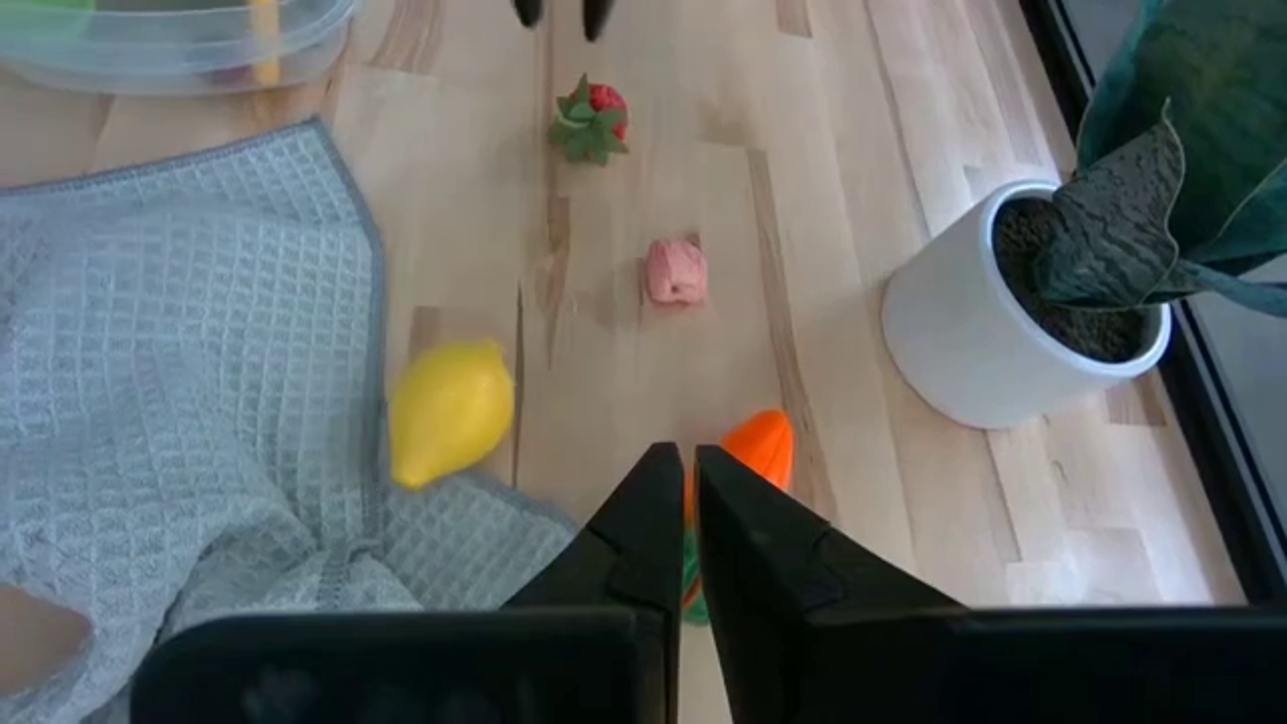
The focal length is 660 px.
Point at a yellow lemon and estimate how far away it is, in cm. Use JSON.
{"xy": [447, 411], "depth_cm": 22.8}
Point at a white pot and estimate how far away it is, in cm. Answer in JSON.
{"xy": [996, 322], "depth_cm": 26.8}
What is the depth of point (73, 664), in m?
0.16
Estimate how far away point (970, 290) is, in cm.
27.5
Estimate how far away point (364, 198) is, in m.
0.29
